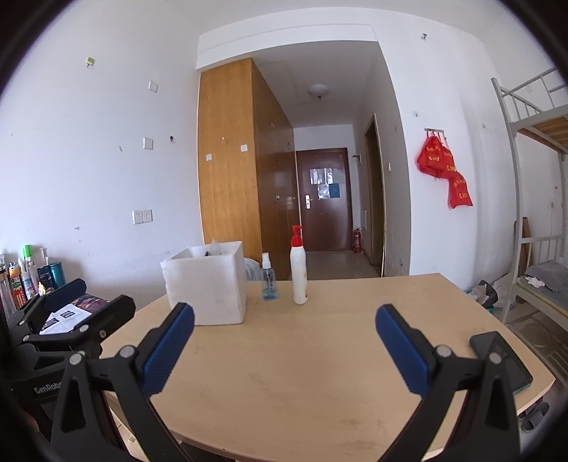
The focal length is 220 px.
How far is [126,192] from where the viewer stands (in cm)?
108.5

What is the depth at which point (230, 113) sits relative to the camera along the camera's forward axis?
5.693 feet

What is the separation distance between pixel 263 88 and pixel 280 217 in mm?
1585

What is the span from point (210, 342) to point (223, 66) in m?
2.428

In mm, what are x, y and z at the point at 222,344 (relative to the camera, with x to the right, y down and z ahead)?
(-123, 201, 385)

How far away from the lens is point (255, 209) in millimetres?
1861

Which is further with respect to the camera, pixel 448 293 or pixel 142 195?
pixel 142 195

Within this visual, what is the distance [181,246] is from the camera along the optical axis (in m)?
1.660

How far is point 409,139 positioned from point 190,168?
190.1 cm

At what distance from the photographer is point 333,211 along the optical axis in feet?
13.591

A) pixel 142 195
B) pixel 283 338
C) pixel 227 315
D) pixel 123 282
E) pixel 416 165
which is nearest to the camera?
pixel 283 338

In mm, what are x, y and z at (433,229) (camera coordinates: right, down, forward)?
(1219, -108, 1480)

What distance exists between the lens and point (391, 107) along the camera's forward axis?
60.12 inches

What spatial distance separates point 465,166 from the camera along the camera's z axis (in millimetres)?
1307

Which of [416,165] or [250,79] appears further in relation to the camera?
[250,79]

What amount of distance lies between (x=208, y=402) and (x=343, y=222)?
13.610 feet

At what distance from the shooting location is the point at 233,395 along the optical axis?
0.822 feet
